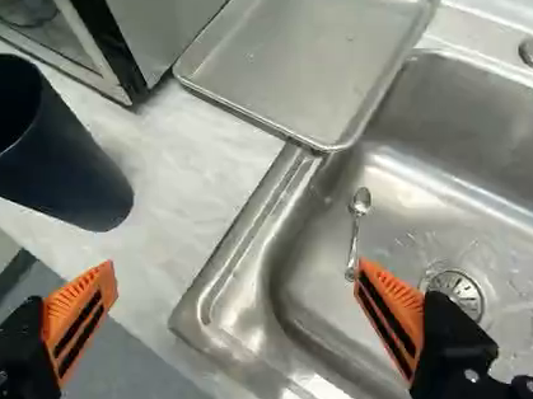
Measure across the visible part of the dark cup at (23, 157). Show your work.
Physical span ≈ 7.8 cm
Edges: (7, 197), (52, 88)
Apparent span = sqrt((52 - 7)^2 + (197 - 88)^2) = 118 px
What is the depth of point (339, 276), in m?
0.473
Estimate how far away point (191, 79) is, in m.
0.376
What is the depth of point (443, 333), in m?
0.110
